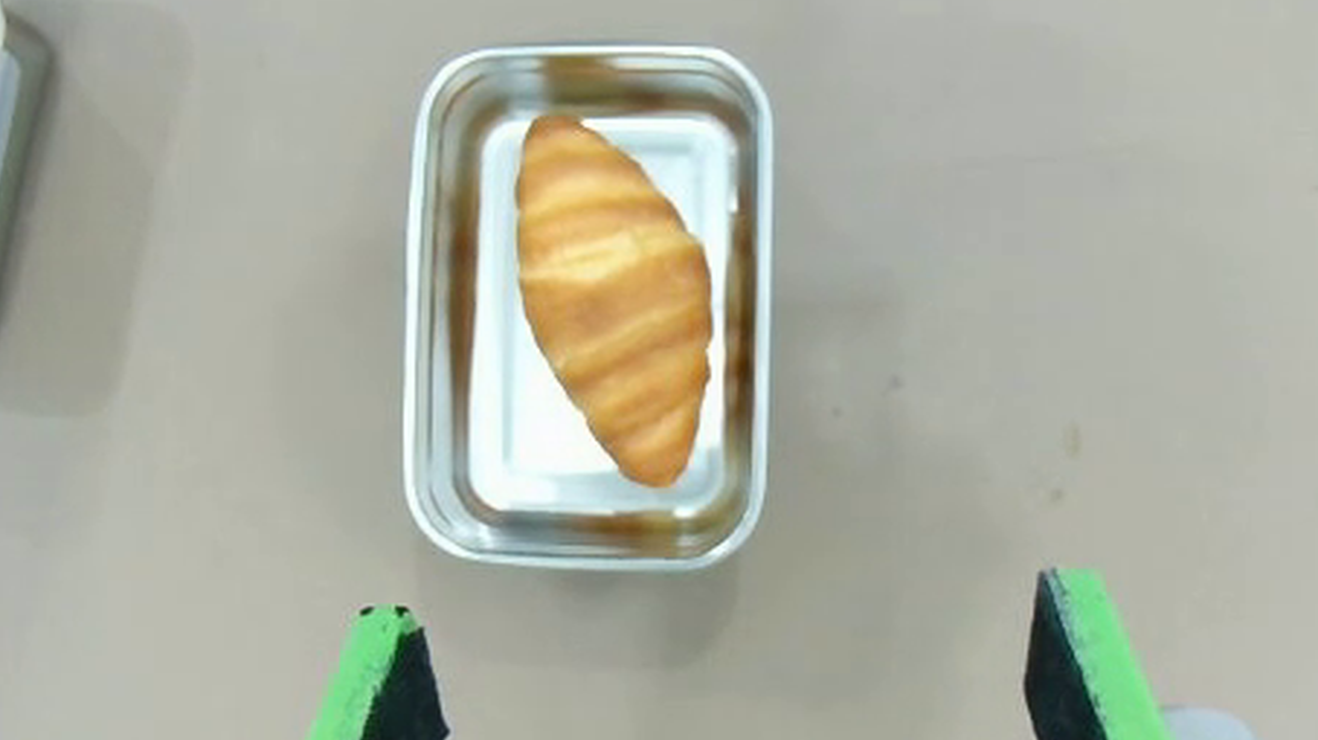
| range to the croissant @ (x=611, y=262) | 36.6 centimetres |
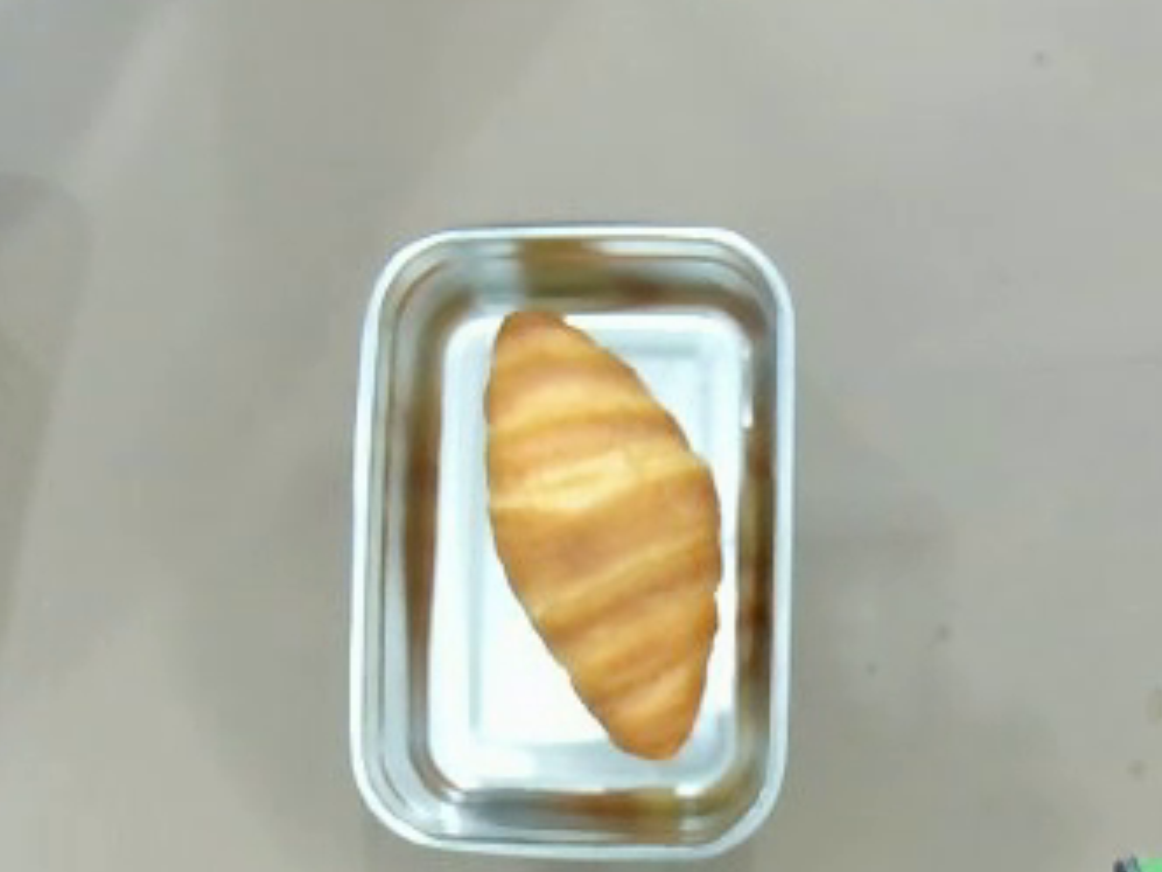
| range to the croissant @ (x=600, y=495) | 36.6 centimetres |
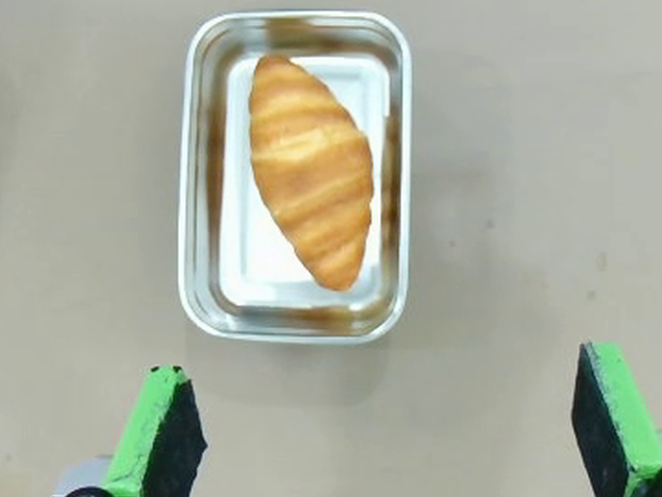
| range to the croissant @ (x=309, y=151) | 36.6 centimetres |
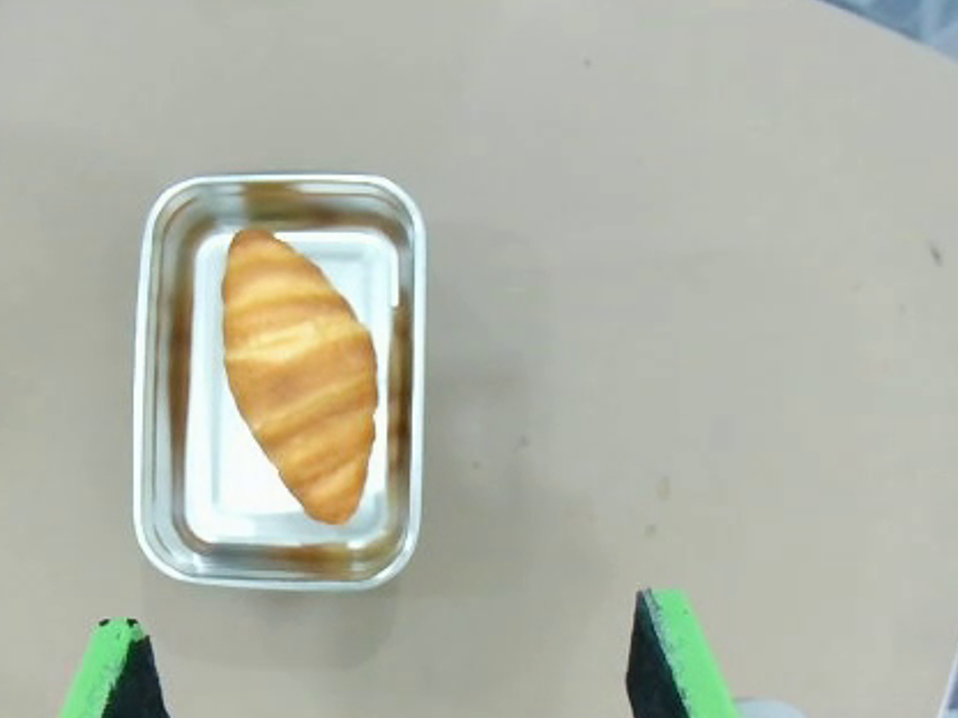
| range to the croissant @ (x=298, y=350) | 36.6 centimetres |
